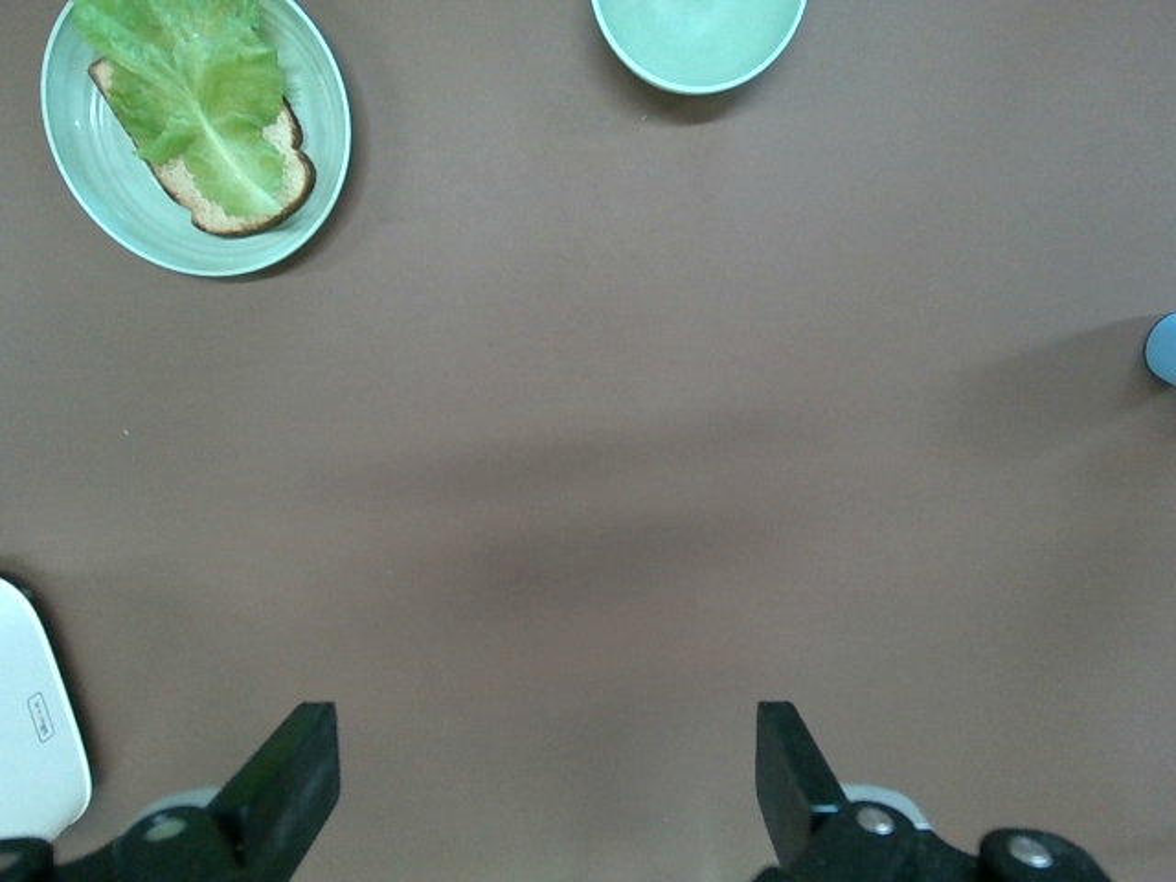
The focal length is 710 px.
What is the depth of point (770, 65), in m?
0.488
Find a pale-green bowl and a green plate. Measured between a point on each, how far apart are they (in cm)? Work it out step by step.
Pale-green bowl: pixel (691, 46), depth ≈ 47.4 cm
Green plate: pixel (113, 182), depth ≈ 48.7 cm
Offset in the image plane ≈ 40.6 cm
Depth offset = 48.7 - 47.4 = 1.3 cm
Straight-line distance = √(offset in the image plane² + depth offset²) = √(40.6² + 1.3²) = 40.6 cm
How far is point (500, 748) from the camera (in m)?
0.605
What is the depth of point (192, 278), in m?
0.514
